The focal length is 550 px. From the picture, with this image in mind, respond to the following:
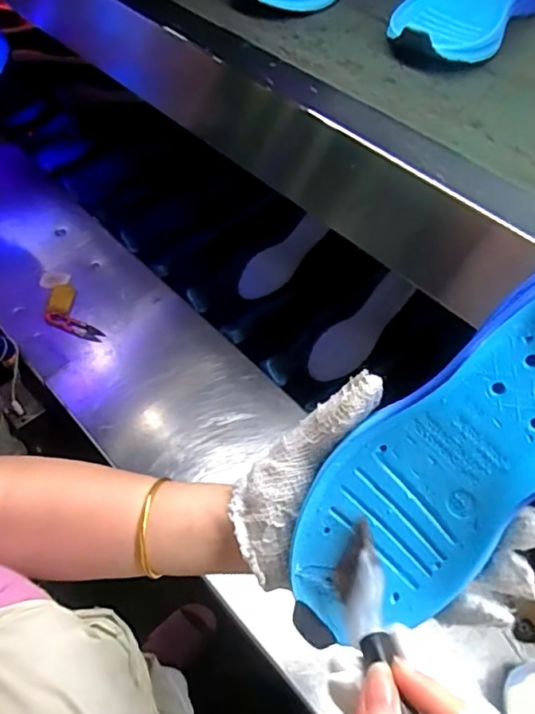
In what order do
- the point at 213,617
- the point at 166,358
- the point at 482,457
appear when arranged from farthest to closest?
the point at 213,617 → the point at 166,358 → the point at 482,457

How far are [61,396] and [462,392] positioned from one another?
631mm

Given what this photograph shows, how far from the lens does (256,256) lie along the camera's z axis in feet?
3.119

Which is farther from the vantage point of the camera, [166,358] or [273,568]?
[166,358]

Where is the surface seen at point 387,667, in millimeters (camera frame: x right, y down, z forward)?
(51, 133, 243)

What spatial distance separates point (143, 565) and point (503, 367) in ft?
0.809

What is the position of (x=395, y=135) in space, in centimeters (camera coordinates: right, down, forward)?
(9.4, -16.4, 40.6)

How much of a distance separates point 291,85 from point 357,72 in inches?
2.67

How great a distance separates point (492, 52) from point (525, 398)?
0.364 metres

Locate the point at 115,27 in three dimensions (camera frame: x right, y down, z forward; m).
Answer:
(-0.164, -0.352, 0.571)

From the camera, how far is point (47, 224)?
0.983 m

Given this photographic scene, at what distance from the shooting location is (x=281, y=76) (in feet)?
1.486

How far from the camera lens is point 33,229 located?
974 millimetres

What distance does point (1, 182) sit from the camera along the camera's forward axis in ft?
3.398

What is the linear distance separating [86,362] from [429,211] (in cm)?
58.6

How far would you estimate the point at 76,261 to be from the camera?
91.2 centimetres

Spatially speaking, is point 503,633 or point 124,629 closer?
point 124,629

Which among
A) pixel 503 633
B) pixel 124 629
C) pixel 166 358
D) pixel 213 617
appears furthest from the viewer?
pixel 213 617

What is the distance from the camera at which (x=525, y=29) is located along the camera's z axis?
52.3 cm

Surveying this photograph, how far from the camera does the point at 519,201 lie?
0.369 meters

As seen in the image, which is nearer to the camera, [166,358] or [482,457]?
[482,457]

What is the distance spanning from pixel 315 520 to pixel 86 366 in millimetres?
575

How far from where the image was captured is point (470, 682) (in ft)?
1.932
